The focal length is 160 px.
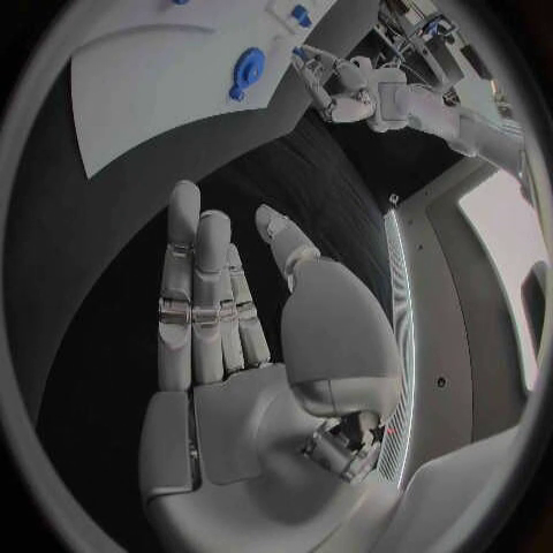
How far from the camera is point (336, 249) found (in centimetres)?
116.4

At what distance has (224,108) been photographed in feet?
0.671

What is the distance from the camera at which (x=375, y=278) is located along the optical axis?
1.422 m

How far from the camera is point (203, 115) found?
0.591ft
